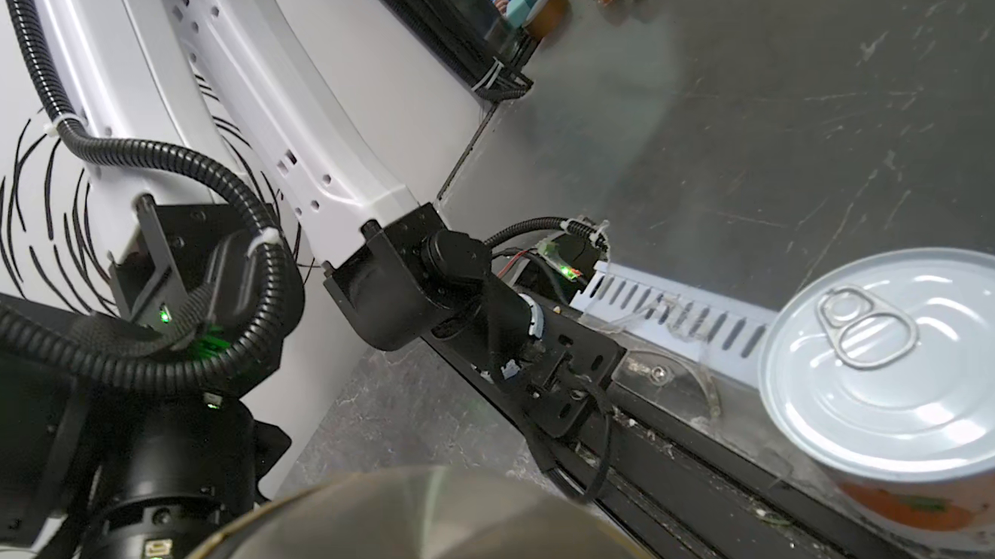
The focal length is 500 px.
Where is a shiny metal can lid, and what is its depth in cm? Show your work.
Pixel: (927, 356)
Endpoints: (924, 248), (924, 481)
Span in pixels = 481 - 248 = 233 px
Physical span ~ 7.3 cm
Depth = focal length * physical span / span in pixels = 500 * 7.3 / 233 = 15.7 cm
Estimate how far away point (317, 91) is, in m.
0.30
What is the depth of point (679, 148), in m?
0.37
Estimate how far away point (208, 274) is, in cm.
20.2
